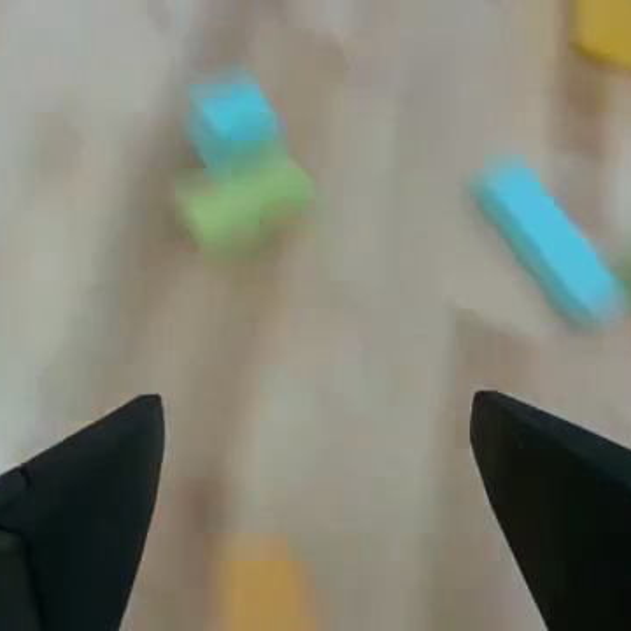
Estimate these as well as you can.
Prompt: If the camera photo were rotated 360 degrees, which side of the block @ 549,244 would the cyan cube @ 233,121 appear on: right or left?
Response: left

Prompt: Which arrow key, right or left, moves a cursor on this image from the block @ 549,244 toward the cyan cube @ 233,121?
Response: left

